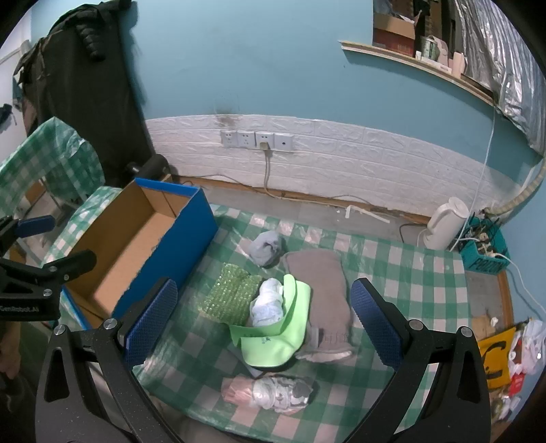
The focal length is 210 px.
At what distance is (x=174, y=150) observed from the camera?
106.6 centimetres

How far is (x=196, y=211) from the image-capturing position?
0.35 m

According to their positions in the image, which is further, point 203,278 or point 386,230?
point 386,230

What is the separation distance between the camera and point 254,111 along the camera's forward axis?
78.5 centimetres

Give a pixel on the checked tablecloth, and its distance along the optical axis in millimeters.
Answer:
(392,272), 350 millimeters

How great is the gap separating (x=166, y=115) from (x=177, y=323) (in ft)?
3.29

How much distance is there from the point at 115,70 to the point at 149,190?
2.763 ft

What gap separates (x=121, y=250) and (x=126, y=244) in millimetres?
20

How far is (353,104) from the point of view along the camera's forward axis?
0.63m

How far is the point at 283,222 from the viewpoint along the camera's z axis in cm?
43.1

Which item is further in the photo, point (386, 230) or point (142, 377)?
point (386, 230)

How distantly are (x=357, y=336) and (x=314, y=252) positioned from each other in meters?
0.17

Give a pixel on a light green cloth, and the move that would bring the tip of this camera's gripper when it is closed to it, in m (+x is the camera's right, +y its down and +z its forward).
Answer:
(273, 337), offset (0.011, 0.122, 0.127)

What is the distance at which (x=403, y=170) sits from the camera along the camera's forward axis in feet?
2.42

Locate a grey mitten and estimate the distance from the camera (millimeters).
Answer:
[324, 290], 315 millimeters

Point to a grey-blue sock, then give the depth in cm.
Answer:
(268, 250), 36.3 cm

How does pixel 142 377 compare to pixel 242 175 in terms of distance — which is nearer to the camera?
pixel 142 377

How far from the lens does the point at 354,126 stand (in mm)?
694

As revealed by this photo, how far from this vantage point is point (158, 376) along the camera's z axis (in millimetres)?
234

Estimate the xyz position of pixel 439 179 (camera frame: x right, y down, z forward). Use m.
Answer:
(0.777, -0.186, 0.680)

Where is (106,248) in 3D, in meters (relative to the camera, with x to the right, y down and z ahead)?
(-0.364, 0.064, 0.385)
